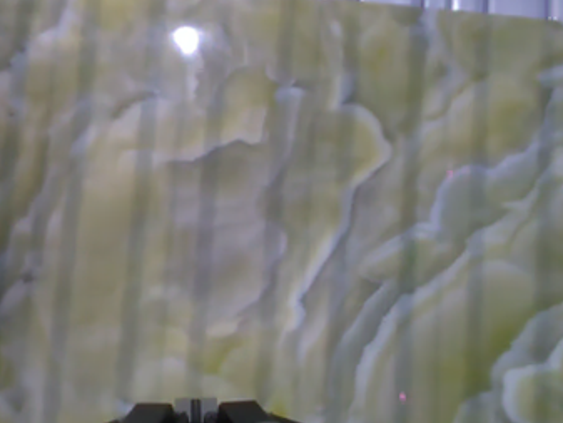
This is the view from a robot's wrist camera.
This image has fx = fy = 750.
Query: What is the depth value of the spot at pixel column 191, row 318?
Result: From the lens, the spot at pixel column 191, row 318 is about 435 millimetres away.
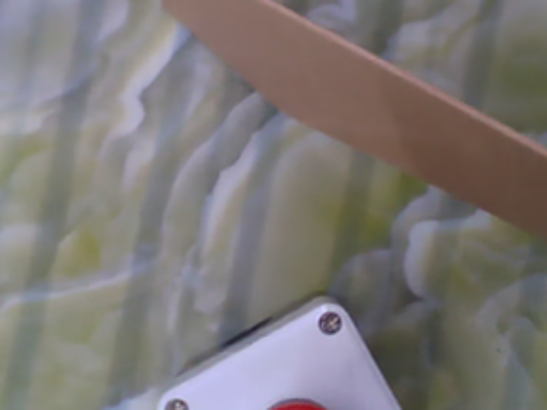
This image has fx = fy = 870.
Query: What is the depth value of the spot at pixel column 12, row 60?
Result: From the lens, the spot at pixel column 12, row 60 is about 357 millimetres away.
